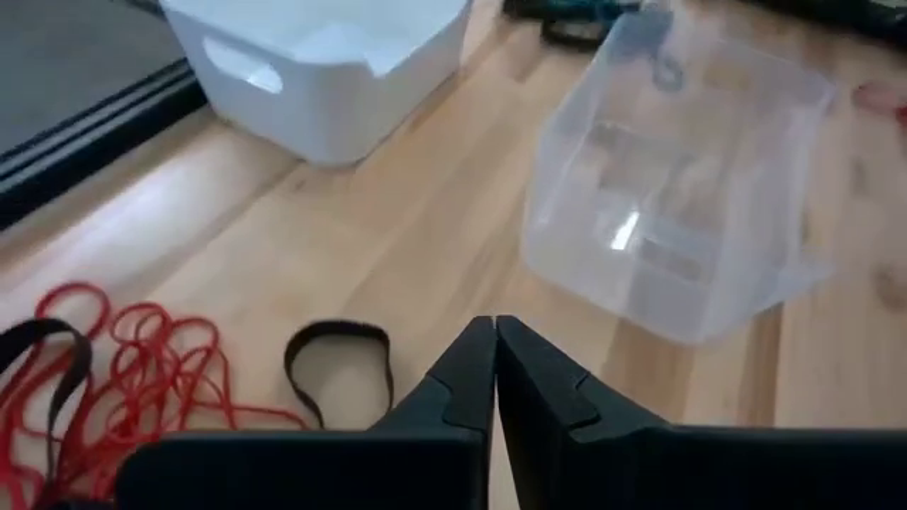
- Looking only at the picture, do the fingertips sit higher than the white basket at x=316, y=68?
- no
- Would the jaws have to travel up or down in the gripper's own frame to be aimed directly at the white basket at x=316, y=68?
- up
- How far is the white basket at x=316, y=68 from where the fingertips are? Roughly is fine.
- ~19 cm
